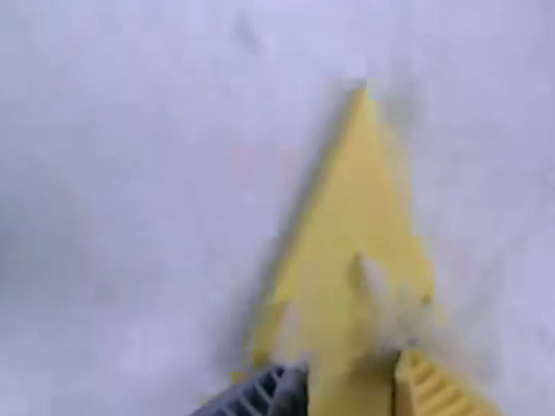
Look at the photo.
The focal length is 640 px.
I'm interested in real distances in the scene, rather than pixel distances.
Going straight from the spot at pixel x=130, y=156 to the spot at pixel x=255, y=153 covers 2.3cm.
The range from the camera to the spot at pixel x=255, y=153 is 12.2cm.
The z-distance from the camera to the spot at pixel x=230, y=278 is 13.2cm.
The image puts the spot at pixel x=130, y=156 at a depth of 12.4cm.
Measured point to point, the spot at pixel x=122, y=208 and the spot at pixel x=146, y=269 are 1.4cm apart.
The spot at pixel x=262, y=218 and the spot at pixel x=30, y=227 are 4.6cm apart.
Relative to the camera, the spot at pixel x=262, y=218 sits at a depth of 12.6cm.
